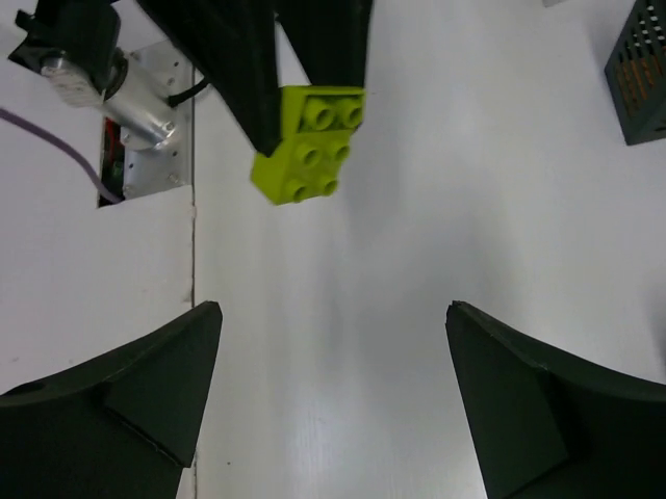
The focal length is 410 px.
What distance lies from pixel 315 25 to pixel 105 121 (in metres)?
0.46

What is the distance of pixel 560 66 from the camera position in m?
0.35

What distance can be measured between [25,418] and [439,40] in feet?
1.42

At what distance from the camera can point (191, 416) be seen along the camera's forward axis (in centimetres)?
12.2

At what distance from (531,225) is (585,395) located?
0.956 feet

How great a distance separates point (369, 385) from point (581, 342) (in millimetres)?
165

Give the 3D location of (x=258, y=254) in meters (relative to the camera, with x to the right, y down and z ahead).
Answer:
(-0.080, 0.000, 0.401)

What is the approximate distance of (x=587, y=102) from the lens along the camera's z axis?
0.34m

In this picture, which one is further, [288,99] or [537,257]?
[537,257]

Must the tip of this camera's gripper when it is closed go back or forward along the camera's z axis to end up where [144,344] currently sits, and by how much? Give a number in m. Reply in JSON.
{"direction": "back", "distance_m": 0.044}

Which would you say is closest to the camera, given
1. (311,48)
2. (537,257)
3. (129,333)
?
(311,48)

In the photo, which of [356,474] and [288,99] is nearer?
[288,99]

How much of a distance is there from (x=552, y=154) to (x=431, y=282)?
0.15 metres

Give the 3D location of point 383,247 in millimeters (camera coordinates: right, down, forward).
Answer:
(38, -6, 365)

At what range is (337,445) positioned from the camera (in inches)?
13.30

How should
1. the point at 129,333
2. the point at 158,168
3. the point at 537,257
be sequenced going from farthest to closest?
the point at 158,168 > the point at 129,333 > the point at 537,257

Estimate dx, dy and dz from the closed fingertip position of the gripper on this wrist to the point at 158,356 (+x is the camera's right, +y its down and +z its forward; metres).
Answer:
(-0.042, 0.003, -0.049)

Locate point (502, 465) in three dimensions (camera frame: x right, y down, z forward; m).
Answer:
(0.041, 0.053, 0.103)

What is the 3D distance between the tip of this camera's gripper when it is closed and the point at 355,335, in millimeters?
212

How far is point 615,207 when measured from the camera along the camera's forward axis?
1.037 ft

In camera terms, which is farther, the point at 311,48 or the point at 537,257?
the point at 537,257

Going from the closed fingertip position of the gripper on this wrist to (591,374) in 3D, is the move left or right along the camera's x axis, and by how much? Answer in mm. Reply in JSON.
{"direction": "right", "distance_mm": 54}

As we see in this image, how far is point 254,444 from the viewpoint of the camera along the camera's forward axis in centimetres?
35.9

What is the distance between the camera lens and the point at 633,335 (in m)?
0.29

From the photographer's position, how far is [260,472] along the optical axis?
1.155 feet

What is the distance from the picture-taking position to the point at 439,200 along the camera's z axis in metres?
0.36

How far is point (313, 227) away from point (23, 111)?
48.2 centimetres
